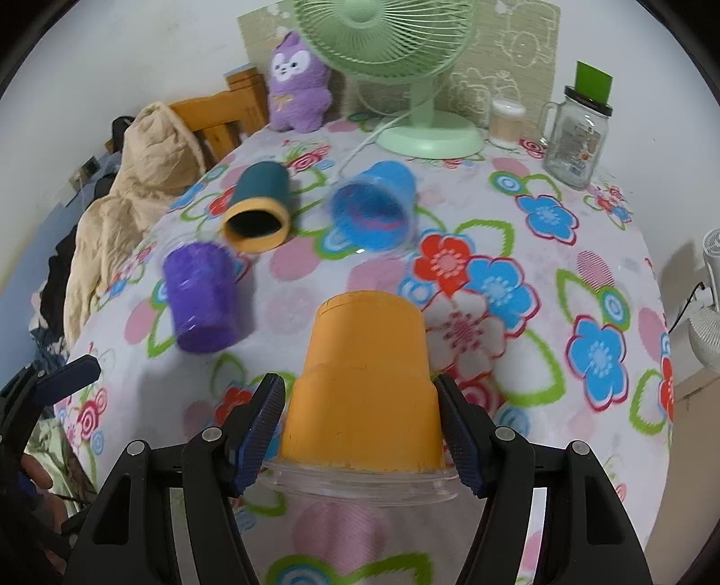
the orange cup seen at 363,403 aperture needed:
4.7 cm
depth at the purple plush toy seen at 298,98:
37.2 cm
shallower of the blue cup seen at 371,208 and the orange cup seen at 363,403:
the orange cup
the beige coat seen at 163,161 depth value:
49.1 cm
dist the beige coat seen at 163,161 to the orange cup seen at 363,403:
74.8 cm
